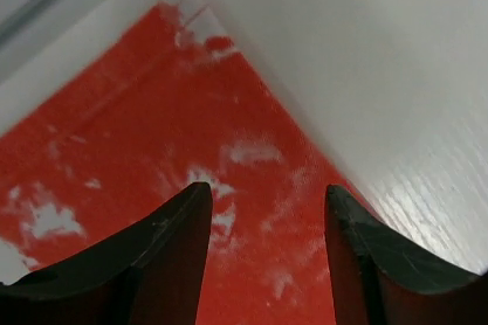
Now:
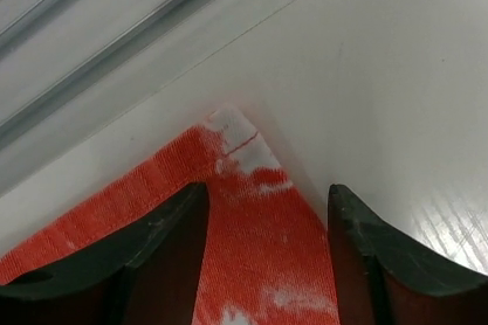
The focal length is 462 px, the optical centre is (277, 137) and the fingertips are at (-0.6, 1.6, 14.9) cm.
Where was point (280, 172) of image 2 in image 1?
[227, 38]
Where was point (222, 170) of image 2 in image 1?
[181, 42]
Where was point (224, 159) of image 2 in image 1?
[181, 32]
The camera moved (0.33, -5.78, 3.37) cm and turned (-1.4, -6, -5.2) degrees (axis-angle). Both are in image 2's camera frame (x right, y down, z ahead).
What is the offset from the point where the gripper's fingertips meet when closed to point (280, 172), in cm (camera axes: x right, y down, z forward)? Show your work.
Match in image 1: (227, 38)
Lens distortion: small
Corrected for the turn = (227, 38) rotated by (1.4, 6, 5.2) degrees = (285, 25)
Shift in y = 25 - 172 = -147 px
Pixels from centre = 25 - 137 = -112 px
Depth = (focal length × move down - pixels from centre × move ahead) / shift = (462 × (-5.78) - (-112) × 3.37) / (-147) = (-2670.36 - (-377.44)) / (-147) = -2292.92 / (-147) = 15.6 cm
Right of the camera = (x - centre x) × depth / focal length = (280 - 277) × 15.6 / 462 = 0.1 cm
Down from the camera = (y - centre y) × depth / focal length = (172 - 137) × 15.6 / 462 = 1.2 cm
Offset = (right, down, depth) - fingertips = (0.1, 1.2, 15.6) - (-0.6, 1.6, 14.9) = (0.7, -0.4, 0.7) cm
Would the fingertips close on that exact spot? maybe
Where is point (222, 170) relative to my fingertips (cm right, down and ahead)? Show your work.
Match in image 1: (181, 42)
Lens distortion: small
Corrected for the turn = (181, 42) rotated by (1.4, 6, 5.2) degrees = (239, 26)
Shift in y = 26 - 170 = -144 px
Pixels from centre = 26 - 137 = -111 px
Depth = (focal length × move down - pixels from centre × move ahead) / shift = (462 × (-5.78) - (-111) × 3.37) / (-144) = (-2670.36 - (-374.07)) / (-144) = -2296.29 / (-144) = 15.9 cm
Right of the camera = (x - centre x) × depth / focal length = (222 - 277) × 15.9 / 462 = -1.9 cm
Down from the camera = (y - centre y) × depth / focal length = (170 - 137) × 15.9 / 462 = 1.1 cm
Offset = (right, down, depth) - fingertips = (-1.9, 1.1, 15.9) - (-0.6, 1.6, 14.9) = (-1.3, -0.5, 1.0) cm
Would the fingertips close on that exact spot? maybe
